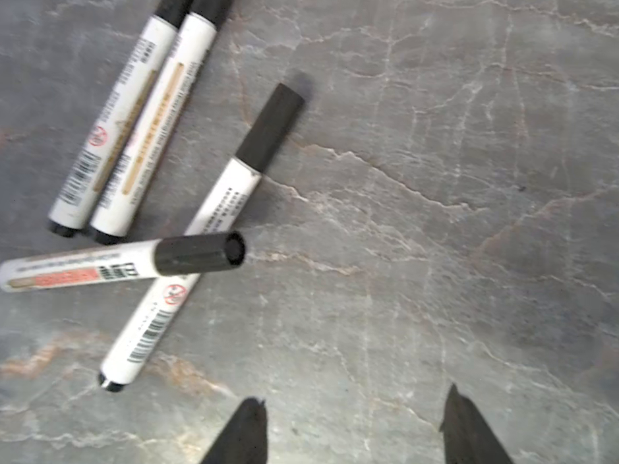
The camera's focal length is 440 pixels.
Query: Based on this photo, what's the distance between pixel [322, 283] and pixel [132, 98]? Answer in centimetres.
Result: Roughly 11.8 centimetres
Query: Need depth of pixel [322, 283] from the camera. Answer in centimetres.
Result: Roughly 17.9 centimetres
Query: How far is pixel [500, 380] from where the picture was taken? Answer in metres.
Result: Roughly 0.154 metres
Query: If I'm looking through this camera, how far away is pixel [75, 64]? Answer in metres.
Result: Roughly 0.236 metres
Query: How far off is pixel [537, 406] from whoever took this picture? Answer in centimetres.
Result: Roughly 14.9 centimetres
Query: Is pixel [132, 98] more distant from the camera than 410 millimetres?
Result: No
